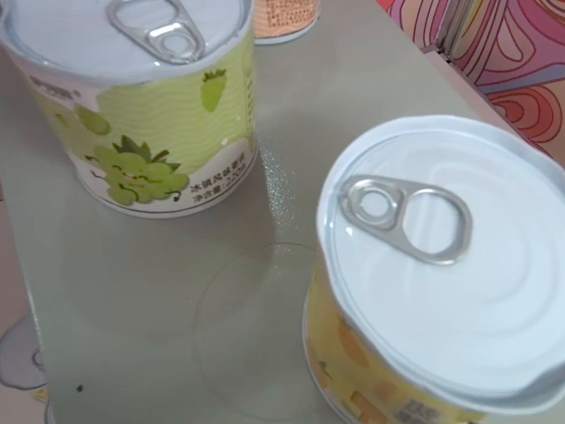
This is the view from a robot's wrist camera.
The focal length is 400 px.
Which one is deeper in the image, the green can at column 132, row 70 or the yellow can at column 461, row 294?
the green can
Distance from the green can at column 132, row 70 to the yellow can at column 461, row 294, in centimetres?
roughly 10.4 centimetres
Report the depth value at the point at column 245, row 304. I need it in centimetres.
roughly 14.8 centimetres
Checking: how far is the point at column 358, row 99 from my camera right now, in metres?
roughly 0.205 metres
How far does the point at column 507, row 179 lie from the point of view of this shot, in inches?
roughly 3.7 inches
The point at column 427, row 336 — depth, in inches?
roughly 3.2 inches
